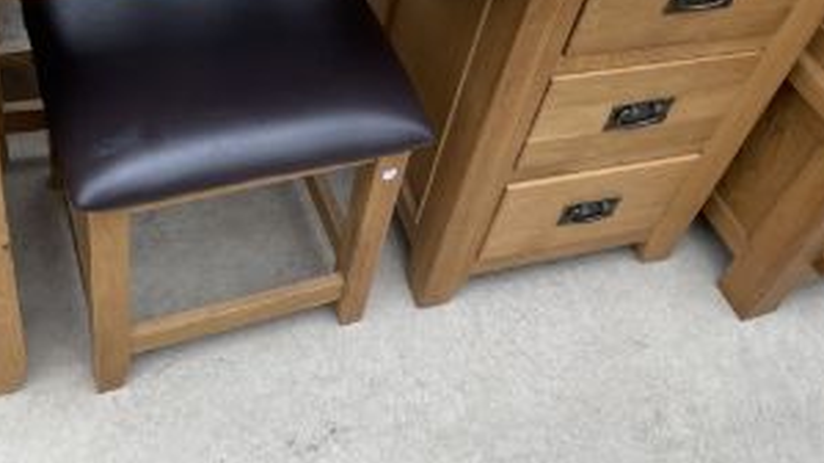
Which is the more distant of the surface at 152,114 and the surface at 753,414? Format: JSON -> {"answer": "surface at 753,414"}
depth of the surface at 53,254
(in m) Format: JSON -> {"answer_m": 2.08}
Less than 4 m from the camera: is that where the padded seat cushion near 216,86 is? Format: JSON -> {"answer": true}
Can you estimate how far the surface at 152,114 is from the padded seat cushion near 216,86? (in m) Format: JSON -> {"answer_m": 0.09}
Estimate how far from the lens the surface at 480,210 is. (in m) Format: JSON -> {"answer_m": 1.92}
